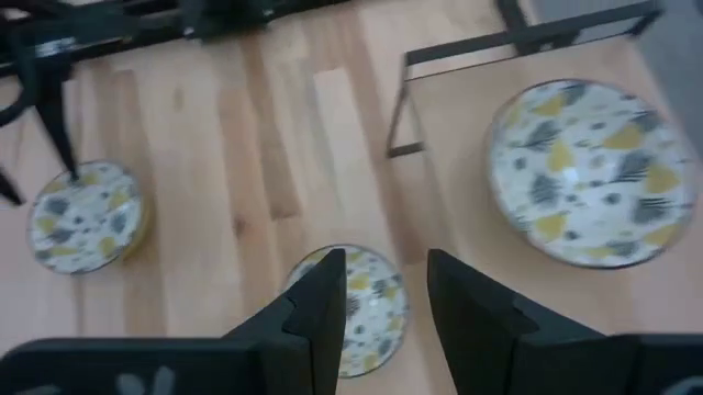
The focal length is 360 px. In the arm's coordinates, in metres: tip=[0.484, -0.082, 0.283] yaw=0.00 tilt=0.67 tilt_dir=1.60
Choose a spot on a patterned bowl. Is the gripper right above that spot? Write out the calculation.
Patterned bowl: pixel (591, 165)
Spot straight below the gripper: (368, 296)
Error right in the picture ≈ 0.157 m
Error up in the picture ≈ 0.085 m
Picture right, in the arm's axes = (cos(yaw), sin(yaw)) = (cos(0.00), sin(0.00)) = (1.000, 0.000)
Picture up, in the arm's axes = (-sin(yaw), cos(yaw)) = (0.000, 1.000)
Move = error right · picture right + error up · picture up = 0.157 · (1.000, 0.000) + 0.085 · (0.000, 1.000) = (0.157, 0.085) m
New position = tip + move = (0.484, -0.082) + (0.157, 0.085) = (0.641, 0.003) m
Length of the move = √(0.157² + 0.085²) = 0.179 m
Lined up (within 0.02 m)? 0.179 ≥ 0.02, so no
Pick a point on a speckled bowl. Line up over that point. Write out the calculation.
Speckled bowl: pixel (89, 214)
Spot straight below the gripper: (368, 296)
Error right in the picture ≈ -0.325 m
Error up in the picture ≈ 0.090 m
Picture right, in the arm's axes = (cos(yaw), sin(yaw)) = (cos(0.00), sin(0.00)) = (1.000, 0.000)
Picture up, in the arm's axes = (-sin(yaw), cos(yaw)) = (0.000, 1.000)
Move = error right · picture right + error up · picture up = -0.325 · (1.000, 0.000) + 0.090 · (0.000, 1.000) = (-0.325, 0.090) m
New position = tip + move = (0.484, -0.082) + (-0.325, 0.090) = (0.159, 0.008) m
Length of the move = √((-0.325)² + 0.090²) = 0.337 m
Lined up to begin with (within 0.02 m)? 0.337 ≥ 0.02, so no
